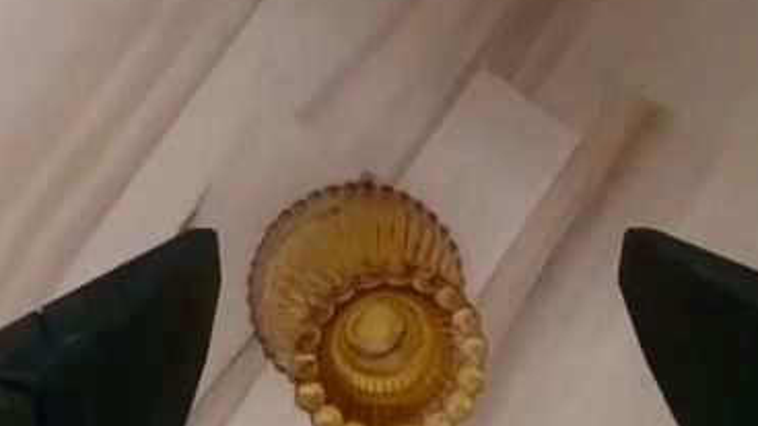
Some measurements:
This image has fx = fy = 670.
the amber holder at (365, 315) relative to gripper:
Left 1.0 cm; down 2.8 cm; forward 2.7 cm
